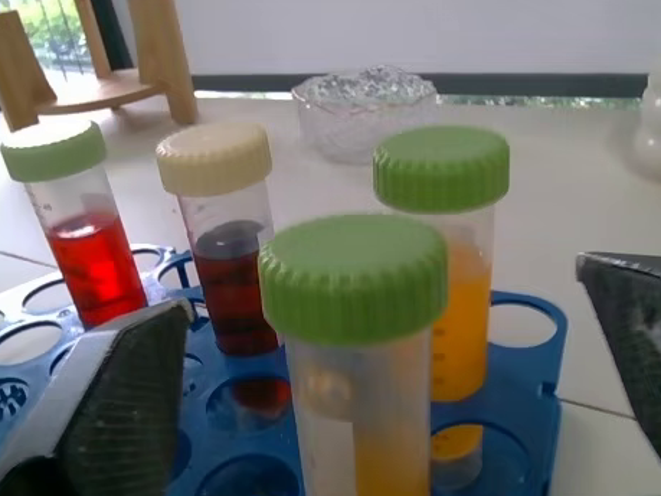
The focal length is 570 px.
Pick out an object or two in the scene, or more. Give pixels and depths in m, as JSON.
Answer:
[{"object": "green-capped yellow-liquid tube", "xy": [360, 371], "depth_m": 0.099}]

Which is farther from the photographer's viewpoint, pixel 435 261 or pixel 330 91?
pixel 330 91

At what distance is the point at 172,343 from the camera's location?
3.62 inches

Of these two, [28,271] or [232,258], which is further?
[28,271]

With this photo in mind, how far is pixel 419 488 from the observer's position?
12.2cm

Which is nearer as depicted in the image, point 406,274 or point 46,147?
point 406,274

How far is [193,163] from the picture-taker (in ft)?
0.552

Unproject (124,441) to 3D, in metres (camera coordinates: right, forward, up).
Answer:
(-0.026, 0.071, -0.025)

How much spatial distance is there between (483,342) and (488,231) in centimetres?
3.6

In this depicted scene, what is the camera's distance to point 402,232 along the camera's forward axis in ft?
0.347

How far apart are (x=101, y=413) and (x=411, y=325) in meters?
0.052

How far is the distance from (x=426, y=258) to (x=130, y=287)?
16.5cm

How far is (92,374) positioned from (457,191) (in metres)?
0.097

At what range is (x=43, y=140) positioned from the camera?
0.628 feet

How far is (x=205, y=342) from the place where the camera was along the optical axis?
0.692 ft

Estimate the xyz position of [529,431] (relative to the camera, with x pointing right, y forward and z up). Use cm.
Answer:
(5.6, 16.0, -5.2)

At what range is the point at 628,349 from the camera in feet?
0.278

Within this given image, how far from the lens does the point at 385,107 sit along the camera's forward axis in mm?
485
